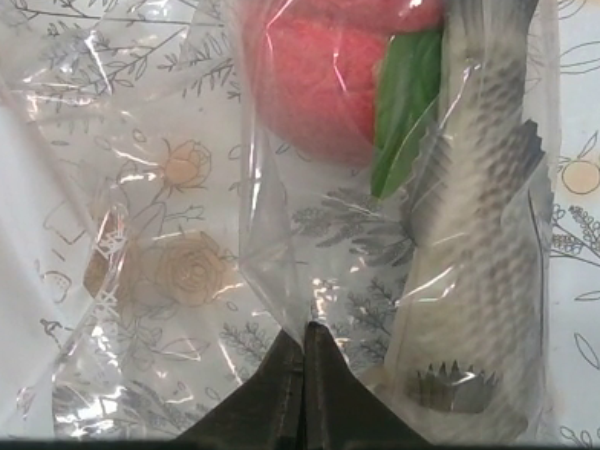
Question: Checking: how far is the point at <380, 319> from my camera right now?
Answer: The camera is 21.0 centimetres from the point at <380, 319>.

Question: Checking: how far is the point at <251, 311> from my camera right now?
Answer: The camera is 22.2 centimetres from the point at <251, 311>.

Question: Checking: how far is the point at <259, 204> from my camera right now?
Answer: The camera is 21.1 centimetres from the point at <259, 204>.

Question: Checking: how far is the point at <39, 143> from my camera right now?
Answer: The camera is 23.6 centimetres from the point at <39, 143>.

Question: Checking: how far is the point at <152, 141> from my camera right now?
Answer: The camera is 22.4 centimetres from the point at <152, 141>.

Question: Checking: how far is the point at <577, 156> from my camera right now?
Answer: The camera is 18.8 centimetres from the point at <577, 156>.

